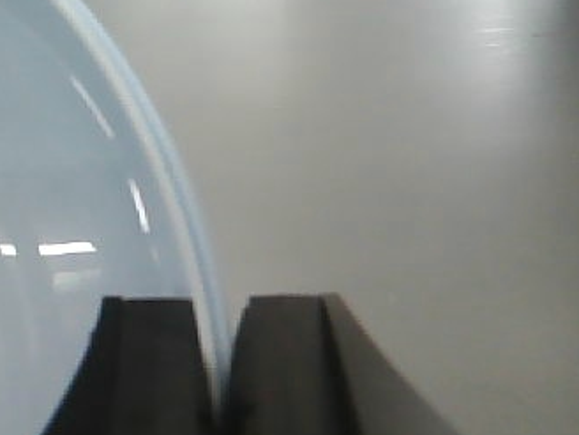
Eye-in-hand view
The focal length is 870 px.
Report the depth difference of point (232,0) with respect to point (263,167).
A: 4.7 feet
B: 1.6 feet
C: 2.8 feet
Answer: C
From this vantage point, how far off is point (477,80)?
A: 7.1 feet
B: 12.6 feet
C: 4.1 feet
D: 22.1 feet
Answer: A
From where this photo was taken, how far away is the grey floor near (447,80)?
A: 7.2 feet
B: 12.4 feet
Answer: A
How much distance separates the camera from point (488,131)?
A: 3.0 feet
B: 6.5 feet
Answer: B
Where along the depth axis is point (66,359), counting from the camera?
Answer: 0.6 feet
